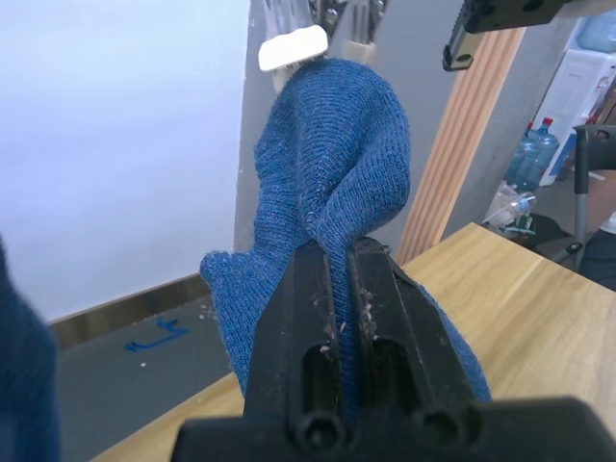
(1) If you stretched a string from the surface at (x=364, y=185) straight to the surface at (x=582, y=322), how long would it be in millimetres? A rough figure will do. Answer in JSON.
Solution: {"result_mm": 389}
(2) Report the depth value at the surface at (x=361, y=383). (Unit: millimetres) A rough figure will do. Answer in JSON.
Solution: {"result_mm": 68}
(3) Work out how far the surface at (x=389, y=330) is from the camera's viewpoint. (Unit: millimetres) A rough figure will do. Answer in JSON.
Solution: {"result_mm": 65}
